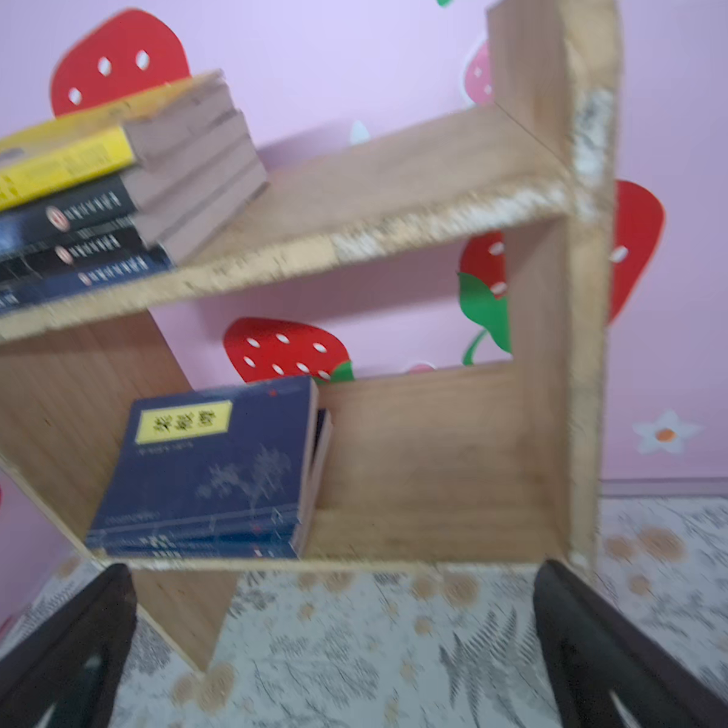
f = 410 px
Q1. left or right of the jaws: the yellow cover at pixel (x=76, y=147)
A1. left

Q2. remaining end effector advance to the yellow cover?
A2. 11.5 cm

Q3. From the jaws, how far left or right is the yellow label at pixel (x=173, y=423)?
A3. 15.4 cm left

Q4. Say the depth of the yellow label at pixel (x=173, y=423).
A4. 38.2 cm

Q5. What depth would a depth sensor at the camera report for the navy book at pixel (x=217, y=448)?
A5. 35.3 cm

Q6. Need to know: does aligning with the navy book at pixel (x=217, y=448) require a leftward move of the jaws? (Y/N)
A6. Y

